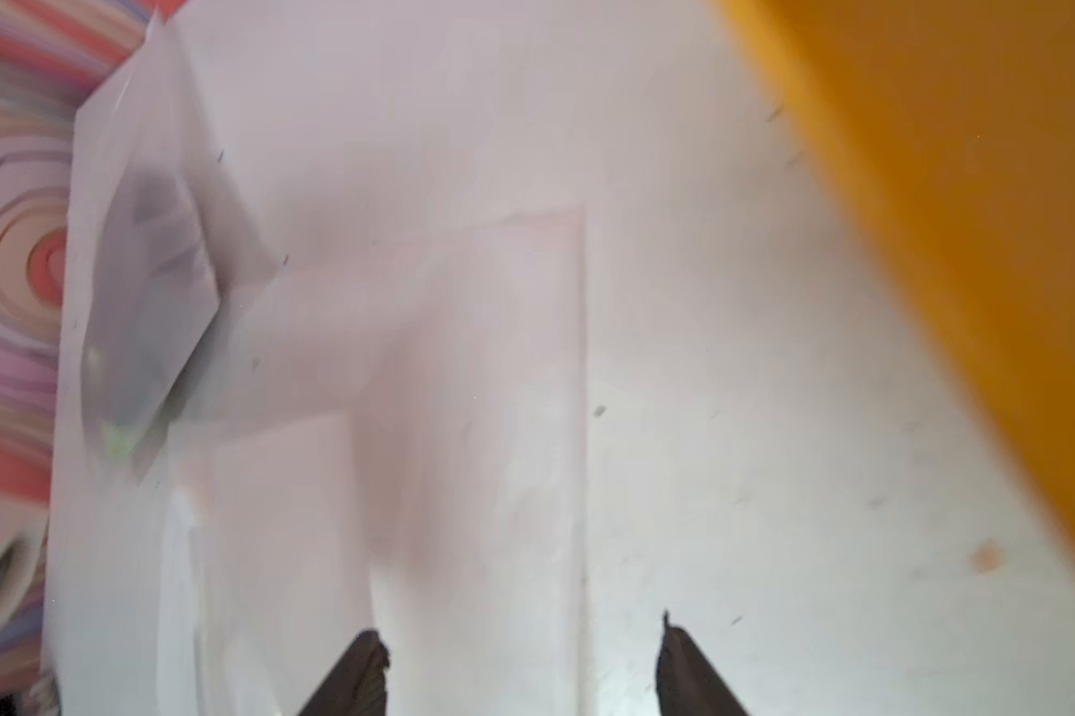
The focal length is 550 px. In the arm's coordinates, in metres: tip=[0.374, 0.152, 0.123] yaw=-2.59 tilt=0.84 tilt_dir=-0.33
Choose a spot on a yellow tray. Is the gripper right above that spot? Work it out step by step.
Yellow tray: pixel (1050, 83)
Spot straight below the gripper: (715, 551)
Error right in the picture: about 0.094 m
Error up in the picture: about 0.122 m
Picture right, in the arm's axes = (cos(yaw), sin(yaw)) = (cos(-2.59), sin(-2.59)) = (-0.852, -0.524)
Picture up, in the arm's axes = (-sin(yaw), cos(yaw)) = (0.524, -0.852)
Move = error right * picture right + error up * picture up = 0.094 * (-0.852, -0.524) + 0.122 * (0.524, -0.852) = (-0.016, -0.153) m
New position = tip + move = (0.374, 0.152) + (-0.016, -0.153) = (0.358, -0.001) m
Length of the move = sqrt((-0.016)^2 + (-0.153)^2) = 0.154 m
Lined up (within 0.02 m)? 0.154 >= 0.02, so no
